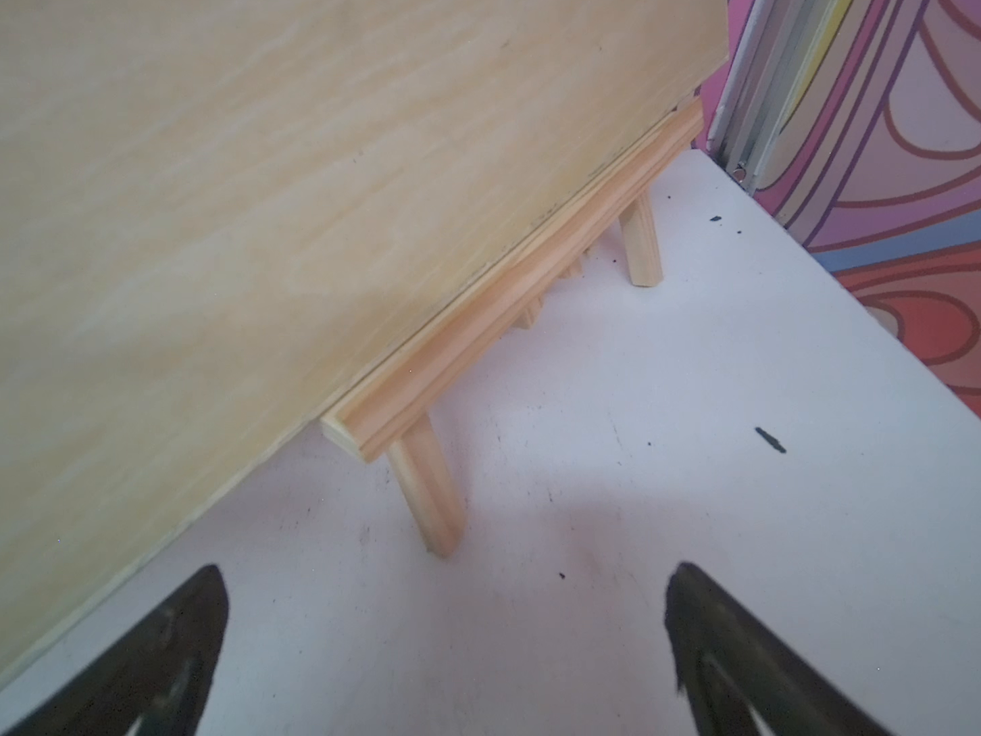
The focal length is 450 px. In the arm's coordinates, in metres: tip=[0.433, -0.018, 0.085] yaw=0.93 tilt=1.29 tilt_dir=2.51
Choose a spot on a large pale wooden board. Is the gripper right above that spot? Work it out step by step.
Large pale wooden board: at (187, 151)
Going straight down, the gripper lands at: (458, 684)
Offset right in the picture ≈ -0.052 m
Offset up in the picture ≈ 0.051 m
Picture right, in the arm's axes = (cos(yaw), sin(yaw)) = (cos(0.93), sin(0.93)) = (0.598, 0.802)
Picture up, in the arm's axes = (-sin(yaw), cos(yaw)) = (-0.802, 0.598)
Move = offset right × picture right + offset up × picture up = -0.052 × (0.598, 0.802) + 0.051 × (-0.802, 0.598) = (-0.072, -0.011) m
New position = tip + move = (0.433, -0.018) + (-0.072, -0.011) = (0.361, -0.029) m
Length of the move = √((-0.072)² + (-0.011)²) = 0.073 m
Lined up (within 0.02 m)? 0.073 ≥ 0.02, so no
